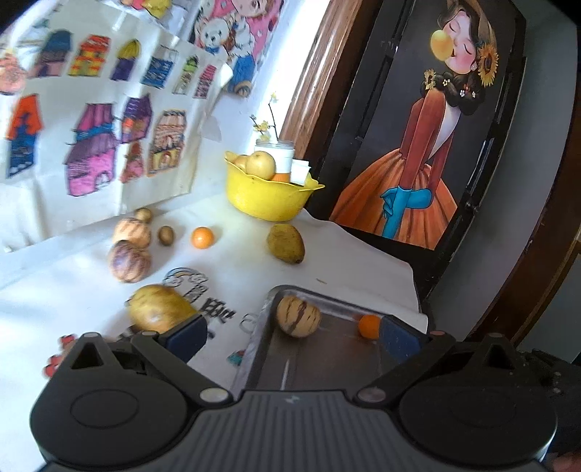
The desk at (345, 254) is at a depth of 533mm.
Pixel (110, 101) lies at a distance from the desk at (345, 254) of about 478mm.
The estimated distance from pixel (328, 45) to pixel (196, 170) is 420mm.
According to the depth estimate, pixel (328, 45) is 486mm from the camera.
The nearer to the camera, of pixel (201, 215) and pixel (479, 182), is pixel (201, 215).
